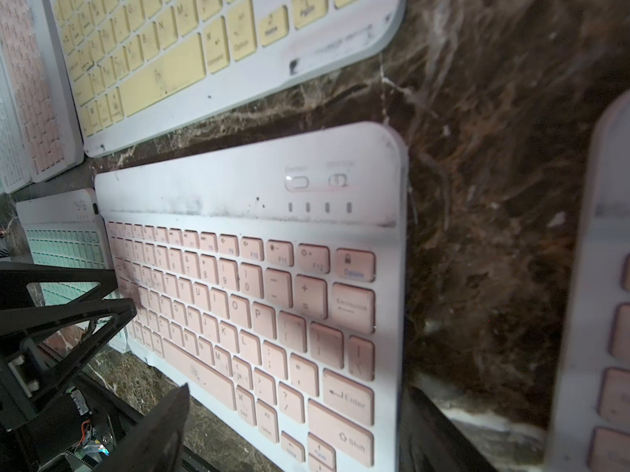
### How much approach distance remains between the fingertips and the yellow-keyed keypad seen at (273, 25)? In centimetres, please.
6.9 cm more.

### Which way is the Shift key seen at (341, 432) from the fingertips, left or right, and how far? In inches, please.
0.8 in right, roughly.

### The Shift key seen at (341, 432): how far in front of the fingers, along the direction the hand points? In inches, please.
Roughly 0.3 in ahead of the tips.

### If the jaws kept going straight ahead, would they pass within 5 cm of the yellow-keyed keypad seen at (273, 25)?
no

